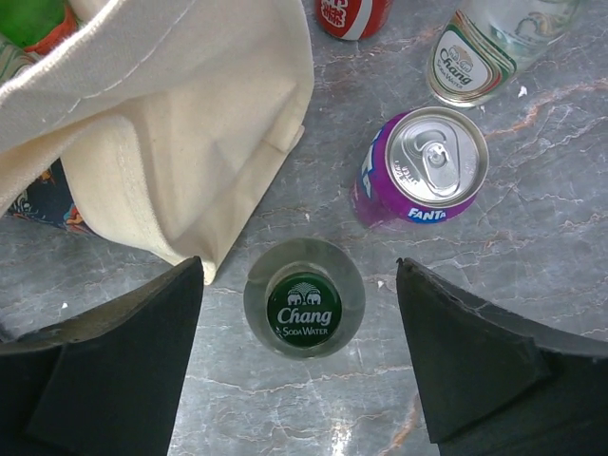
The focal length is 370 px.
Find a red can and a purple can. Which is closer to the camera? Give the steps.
Red can: at (349, 19), depth ~ 28.5 cm
Purple can: at (423, 173), depth ~ 19.0 cm
Compare the depths: 19.0 < 28.5
Closer to the camera: purple can
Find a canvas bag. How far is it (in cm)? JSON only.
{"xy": [169, 106], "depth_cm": 18.4}
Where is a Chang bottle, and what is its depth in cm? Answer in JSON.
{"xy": [305, 292], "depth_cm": 12.9}
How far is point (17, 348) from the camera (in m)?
0.063
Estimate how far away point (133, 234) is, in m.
0.209
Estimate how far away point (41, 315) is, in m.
0.293
